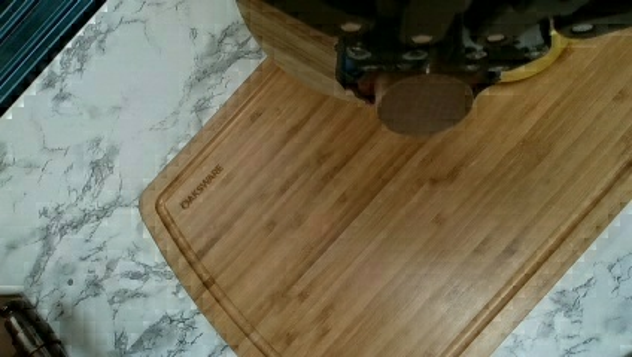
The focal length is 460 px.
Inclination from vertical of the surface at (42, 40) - 87°
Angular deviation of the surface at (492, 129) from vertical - 88°
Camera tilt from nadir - 20°
